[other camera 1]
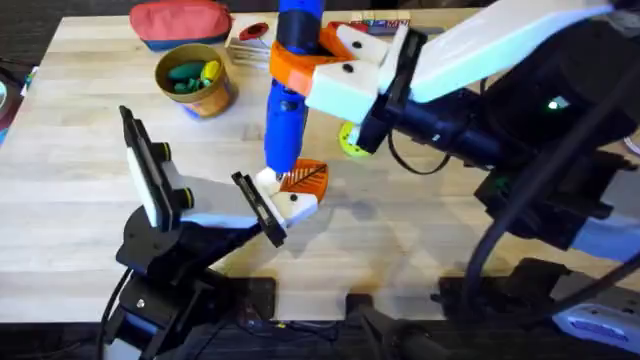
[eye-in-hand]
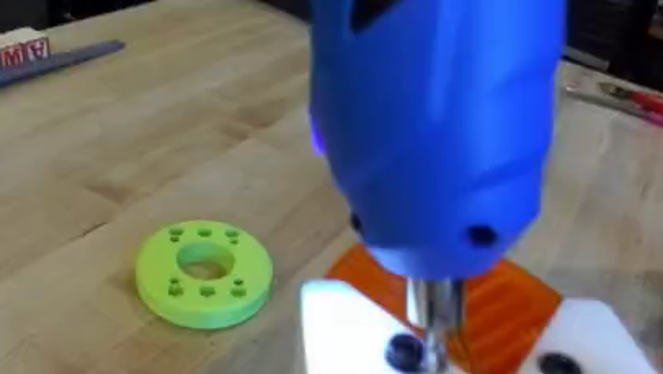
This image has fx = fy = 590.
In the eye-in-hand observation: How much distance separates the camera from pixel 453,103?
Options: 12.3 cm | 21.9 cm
12.3 cm
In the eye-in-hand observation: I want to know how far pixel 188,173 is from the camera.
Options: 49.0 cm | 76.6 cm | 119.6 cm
49.0 cm
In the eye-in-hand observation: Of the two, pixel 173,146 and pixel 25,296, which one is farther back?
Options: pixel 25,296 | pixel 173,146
pixel 173,146
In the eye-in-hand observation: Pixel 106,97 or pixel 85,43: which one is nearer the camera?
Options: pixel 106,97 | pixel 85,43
pixel 106,97
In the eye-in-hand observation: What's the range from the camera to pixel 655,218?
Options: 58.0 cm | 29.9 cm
58.0 cm
